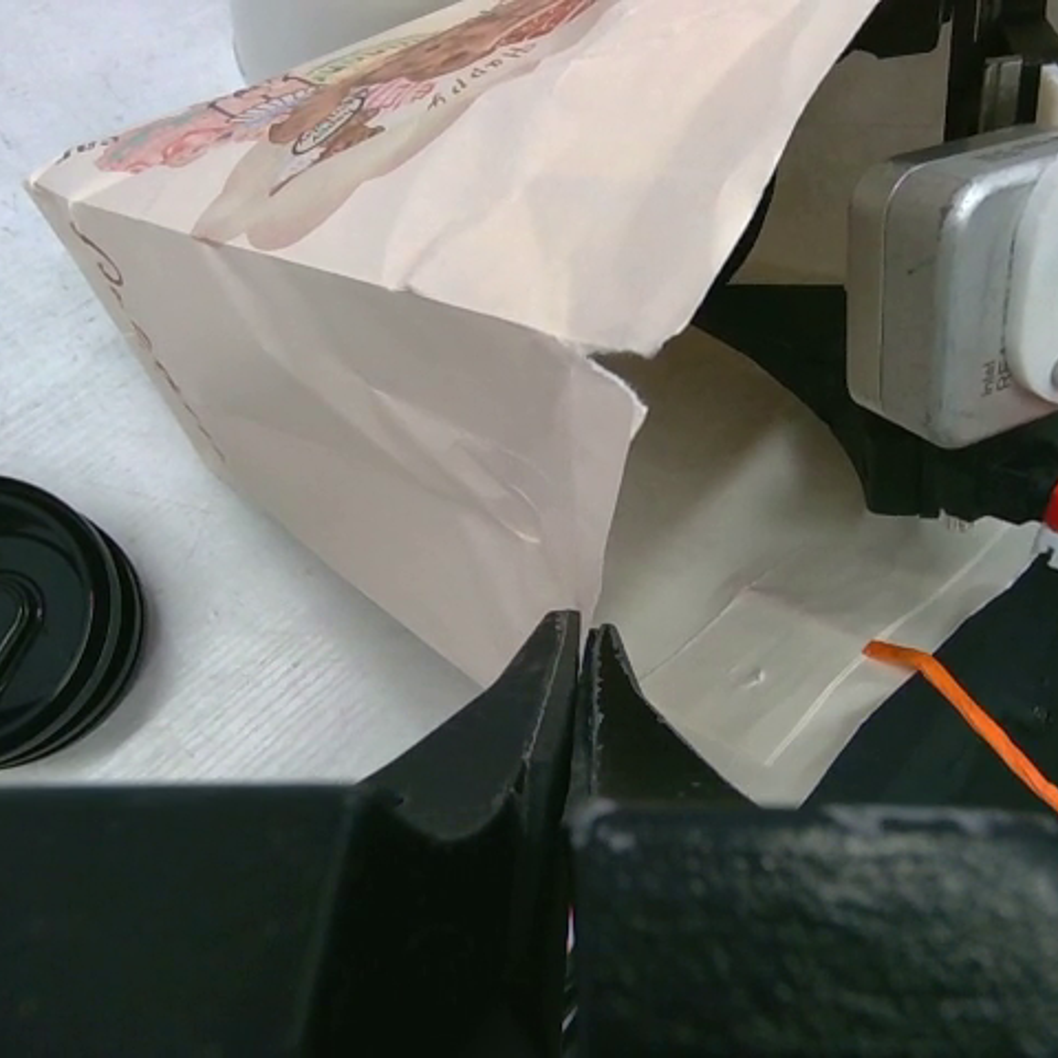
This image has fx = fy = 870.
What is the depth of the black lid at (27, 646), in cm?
26.6
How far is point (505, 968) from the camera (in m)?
0.06
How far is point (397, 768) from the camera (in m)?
0.09
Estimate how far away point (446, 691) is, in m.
0.34
